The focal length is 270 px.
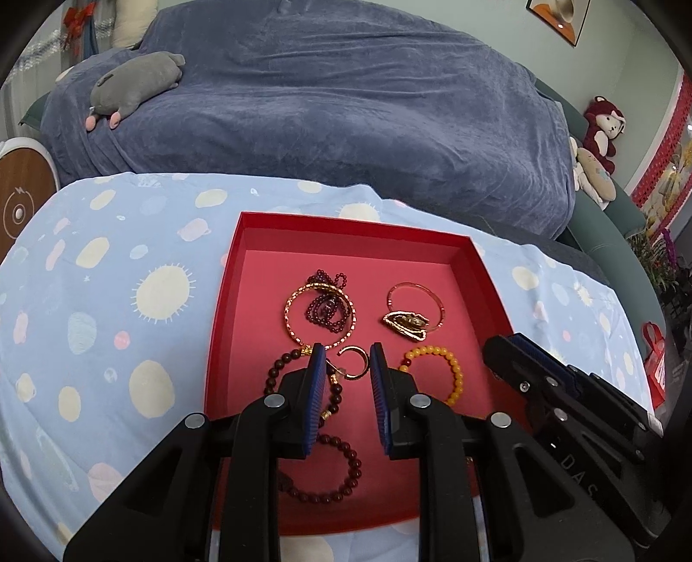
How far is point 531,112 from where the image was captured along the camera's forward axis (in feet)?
2.869

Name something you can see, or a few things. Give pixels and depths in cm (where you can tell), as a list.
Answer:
- small hoop earring (354, 363)
- blue spotted cloth (108, 302)
- shallow red box (467, 255): 27.4 cm
- yellow bead bracelet (453, 366)

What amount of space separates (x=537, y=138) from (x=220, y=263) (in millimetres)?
1364

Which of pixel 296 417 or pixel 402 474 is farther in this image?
pixel 402 474

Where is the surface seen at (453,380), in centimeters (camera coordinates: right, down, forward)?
(9.7, 9.0, 21.6)

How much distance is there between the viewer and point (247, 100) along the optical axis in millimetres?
674

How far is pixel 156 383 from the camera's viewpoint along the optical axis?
0.159 metres

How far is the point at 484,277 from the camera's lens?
0.807 ft

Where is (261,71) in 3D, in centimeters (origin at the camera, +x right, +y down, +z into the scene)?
(-33.9, -82.8, 77.2)

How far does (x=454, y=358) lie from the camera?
22.4cm

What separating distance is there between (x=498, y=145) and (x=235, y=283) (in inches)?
43.58

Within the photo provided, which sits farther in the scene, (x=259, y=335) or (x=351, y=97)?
(x=351, y=97)

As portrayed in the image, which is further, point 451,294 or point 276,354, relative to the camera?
point 451,294

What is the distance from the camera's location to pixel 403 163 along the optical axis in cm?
72.3

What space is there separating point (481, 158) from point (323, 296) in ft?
2.757

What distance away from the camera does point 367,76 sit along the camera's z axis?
0.814 m

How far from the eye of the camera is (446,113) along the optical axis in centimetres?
87.5

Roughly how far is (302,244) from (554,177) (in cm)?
122.5
